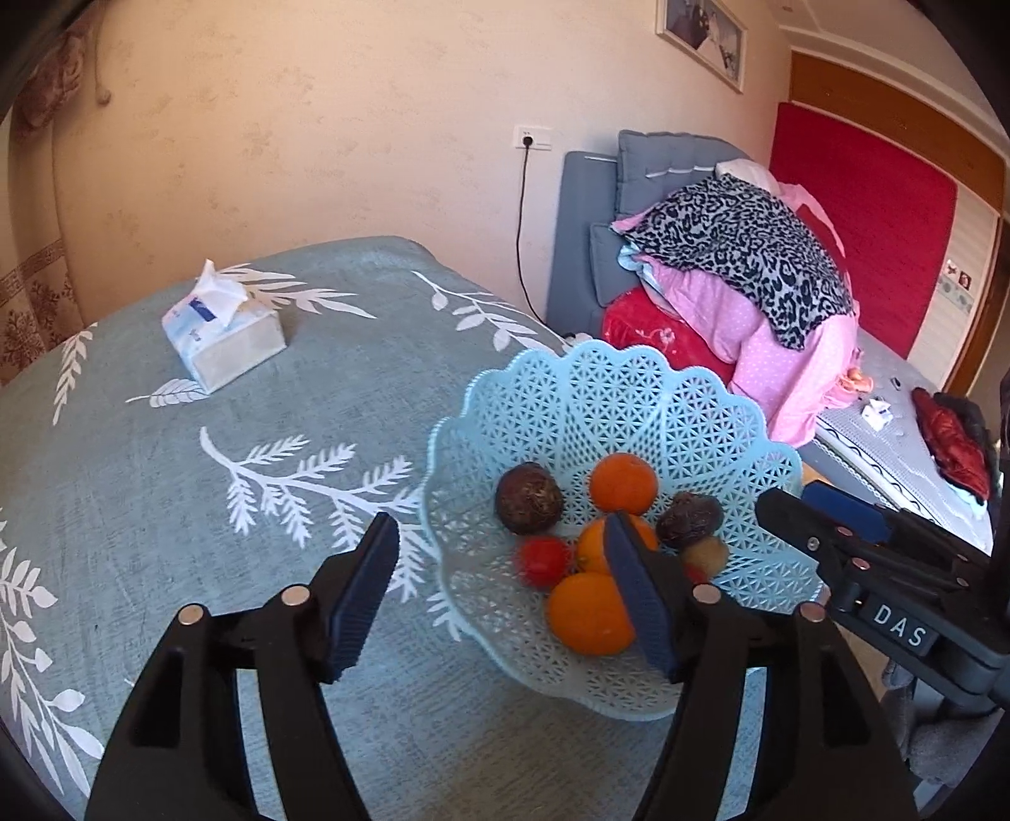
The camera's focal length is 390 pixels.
the red tomato seen at (541, 557) distance from lens (mm): 179
the red tomato seen at (541, 557) real width (mm): 27
